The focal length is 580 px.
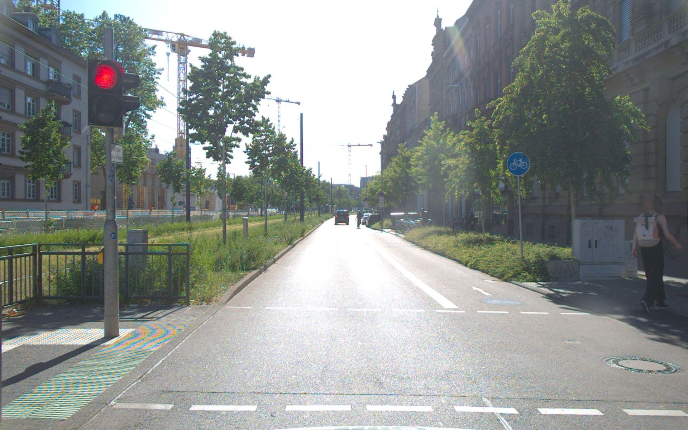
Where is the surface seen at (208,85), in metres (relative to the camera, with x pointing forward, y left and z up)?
(15.78, 3.85, 3.28)

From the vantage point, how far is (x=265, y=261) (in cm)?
1579

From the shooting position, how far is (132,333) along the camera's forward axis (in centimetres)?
724

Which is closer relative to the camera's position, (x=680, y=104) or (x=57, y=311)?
(x=57, y=311)

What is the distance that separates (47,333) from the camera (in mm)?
7287

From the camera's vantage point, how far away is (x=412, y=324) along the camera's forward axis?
8.06 metres

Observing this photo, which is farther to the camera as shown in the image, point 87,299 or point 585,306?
point 585,306

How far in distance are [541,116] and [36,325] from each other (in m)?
13.2

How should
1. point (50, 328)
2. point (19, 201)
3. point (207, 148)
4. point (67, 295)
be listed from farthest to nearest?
point (19, 201)
point (207, 148)
point (67, 295)
point (50, 328)

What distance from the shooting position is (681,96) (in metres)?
18.1

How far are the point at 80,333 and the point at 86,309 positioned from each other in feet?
6.42

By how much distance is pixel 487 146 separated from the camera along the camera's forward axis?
88.4 feet

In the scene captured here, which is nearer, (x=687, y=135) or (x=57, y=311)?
(x=57, y=311)

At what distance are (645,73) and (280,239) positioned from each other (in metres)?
15.5

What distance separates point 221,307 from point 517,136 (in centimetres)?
982

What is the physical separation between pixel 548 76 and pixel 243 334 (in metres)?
12.8

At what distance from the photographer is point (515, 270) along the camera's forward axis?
14.8 metres

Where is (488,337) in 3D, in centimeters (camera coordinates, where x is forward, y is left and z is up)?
(738, -177, -153)

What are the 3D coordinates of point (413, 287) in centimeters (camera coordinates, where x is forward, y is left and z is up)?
(1241, -137, -156)

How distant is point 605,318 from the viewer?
29.8 feet

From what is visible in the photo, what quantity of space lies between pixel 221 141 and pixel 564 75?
33.1 ft

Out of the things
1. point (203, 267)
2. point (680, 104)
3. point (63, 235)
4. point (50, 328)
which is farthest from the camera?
point (63, 235)

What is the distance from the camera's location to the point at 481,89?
4405cm
